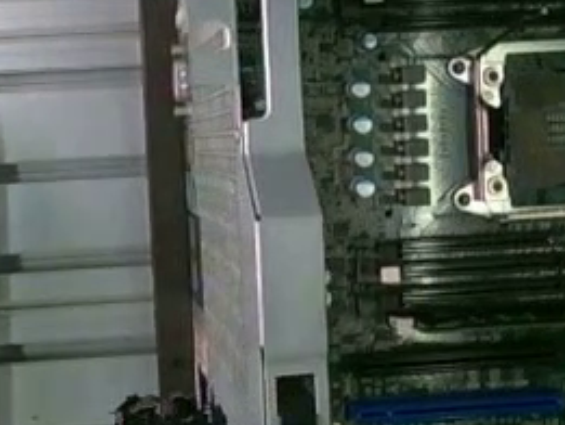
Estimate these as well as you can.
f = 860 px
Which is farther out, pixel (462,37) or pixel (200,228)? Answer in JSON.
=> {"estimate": "pixel (462,37)"}
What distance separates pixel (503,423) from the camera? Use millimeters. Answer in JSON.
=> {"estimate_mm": 395}
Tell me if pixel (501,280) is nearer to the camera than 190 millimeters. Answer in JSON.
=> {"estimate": false}
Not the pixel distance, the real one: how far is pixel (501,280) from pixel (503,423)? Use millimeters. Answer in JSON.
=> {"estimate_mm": 63}
